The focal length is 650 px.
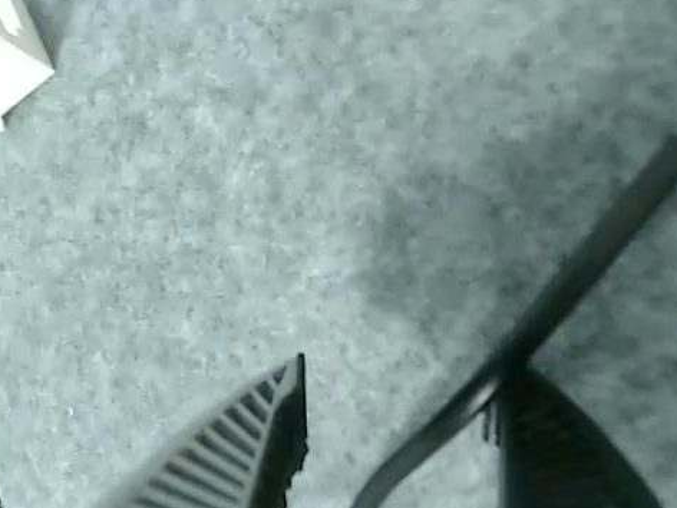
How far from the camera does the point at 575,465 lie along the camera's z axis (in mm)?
91

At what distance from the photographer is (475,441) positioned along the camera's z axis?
0.422 ft

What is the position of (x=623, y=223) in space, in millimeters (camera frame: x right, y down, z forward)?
(47, -5, 105)

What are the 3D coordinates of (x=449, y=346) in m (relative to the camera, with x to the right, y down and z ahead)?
(0.023, 0.019, 0.129)

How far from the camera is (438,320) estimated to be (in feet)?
0.428

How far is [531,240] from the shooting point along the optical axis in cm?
11.5

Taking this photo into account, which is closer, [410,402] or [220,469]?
[220,469]

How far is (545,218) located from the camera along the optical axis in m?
0.113

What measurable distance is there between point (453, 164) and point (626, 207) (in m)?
0.033

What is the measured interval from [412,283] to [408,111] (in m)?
0.035

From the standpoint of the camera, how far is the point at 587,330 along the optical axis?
11.0cm

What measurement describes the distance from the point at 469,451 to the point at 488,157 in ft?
0.194

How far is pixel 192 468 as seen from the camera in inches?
3.71

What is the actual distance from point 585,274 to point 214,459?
2.69 inches

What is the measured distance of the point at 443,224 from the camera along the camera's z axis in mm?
127

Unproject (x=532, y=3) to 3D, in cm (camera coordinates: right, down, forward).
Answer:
(3.3, -4.3, 11.0)

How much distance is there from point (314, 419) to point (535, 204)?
7.5 centimetres

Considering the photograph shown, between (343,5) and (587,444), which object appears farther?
(343,5)

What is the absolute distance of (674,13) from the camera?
99 millimetres

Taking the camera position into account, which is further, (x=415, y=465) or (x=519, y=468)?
(x=415, y=465)

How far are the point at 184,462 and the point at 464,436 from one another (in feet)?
0.196
